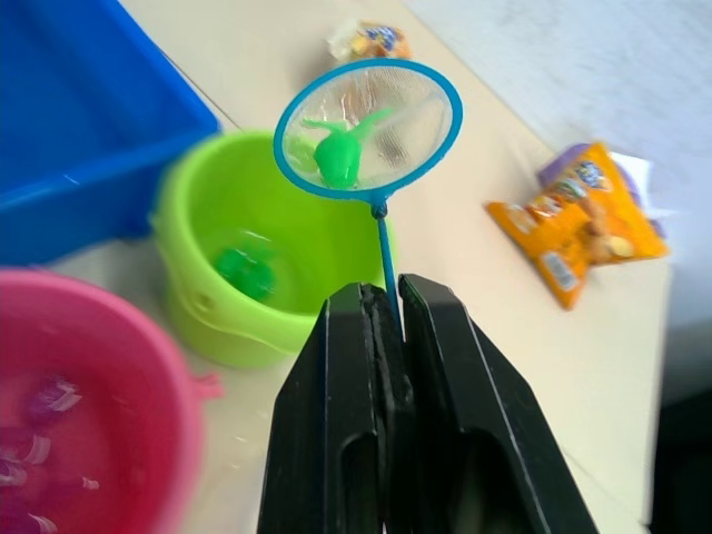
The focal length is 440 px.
- which is deeper the spot at pixel (x=106, y=117) or the spot at pixel (x=96, y=412)
- The spot at pixel (x=106, y=117) is farther.
- Judging from the image, how far is the spot at pixel (x=96, y=412) from the green toy fish seen at (x=337, y=155)? A rough figure will do.
- Looks like 16 cm.
- The spot at pixel (x=610, y=26) closer than 100 cm to the lens? Reply YES or NO.
- YES
- Estimate, in the real 3D scene, the distance from the spot at pixel (x=610, y=26) to the spot at pixel (x=171, y=403). A rough figure will do.
- Roughly 66 cm in a straight line.
- The spot at pixel (x=91, y=423) to the spot at pixel (x=669, y=82), how far? A rough figure will do.
- 70 cm or so.
- What's the distance to the green toy fish seen at (x=337, y=155) from the camera position? A rough figure will do.
- I'd say 17 cm.
- Camera-to-spot at pixel (x=171, y=403) range? A rough figure will do.
- It's roughly 16 cm from the lens.
- Find which of the spot at pixel (x=478, y=196) and the spot at pixel (x=91, y=423) lies farther from the camera.
- The spot at pixel (x=478, y=196) is further away.
